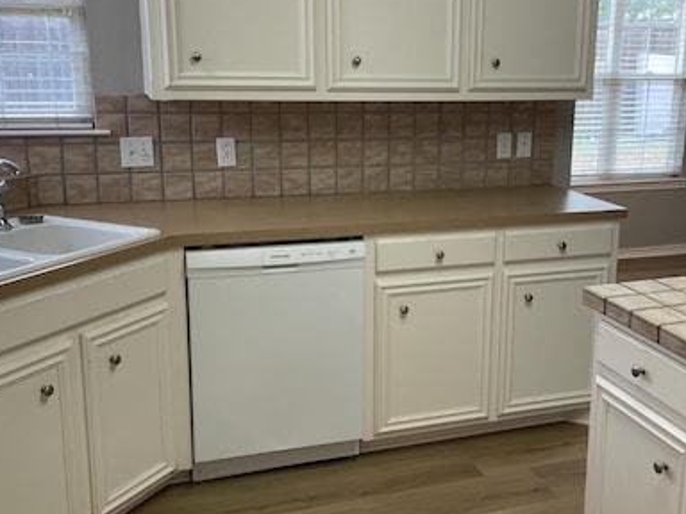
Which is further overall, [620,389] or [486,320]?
[486,320]

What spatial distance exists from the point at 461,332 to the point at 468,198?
0.56 m

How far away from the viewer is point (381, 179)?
3480mm

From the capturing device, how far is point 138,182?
10.7ft

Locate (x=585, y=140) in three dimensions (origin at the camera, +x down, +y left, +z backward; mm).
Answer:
(-826, -1707, -5743)

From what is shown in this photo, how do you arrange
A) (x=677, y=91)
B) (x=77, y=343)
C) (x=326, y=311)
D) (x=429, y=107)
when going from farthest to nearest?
(x=677, y=91) → (x=429, y=107) → (x=326, y=311) → (x=77, y=343)

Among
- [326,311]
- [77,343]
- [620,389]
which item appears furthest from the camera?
[326,311]

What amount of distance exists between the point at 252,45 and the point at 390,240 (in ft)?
2.73

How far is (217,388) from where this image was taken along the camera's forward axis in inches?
115

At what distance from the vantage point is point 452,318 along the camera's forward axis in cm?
309

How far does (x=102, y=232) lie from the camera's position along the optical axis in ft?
9.38

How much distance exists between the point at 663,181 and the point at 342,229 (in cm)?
379

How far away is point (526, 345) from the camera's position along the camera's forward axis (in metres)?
3.20

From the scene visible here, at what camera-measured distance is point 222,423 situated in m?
2.95

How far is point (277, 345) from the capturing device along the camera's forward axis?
9.60 ft

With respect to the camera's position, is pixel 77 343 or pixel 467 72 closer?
pixel 77 343

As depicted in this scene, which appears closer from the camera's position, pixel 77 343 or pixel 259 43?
pixel 77 343

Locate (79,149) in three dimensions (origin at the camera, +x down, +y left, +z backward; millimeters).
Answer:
(-397, 959, -3175)

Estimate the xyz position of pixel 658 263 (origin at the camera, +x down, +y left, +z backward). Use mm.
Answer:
(47, -2267, -5815)

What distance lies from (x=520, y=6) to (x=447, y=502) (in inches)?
73.9

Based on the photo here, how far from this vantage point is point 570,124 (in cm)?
365

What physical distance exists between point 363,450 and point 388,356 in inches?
15.9

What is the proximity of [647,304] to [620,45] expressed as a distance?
4.10 meters
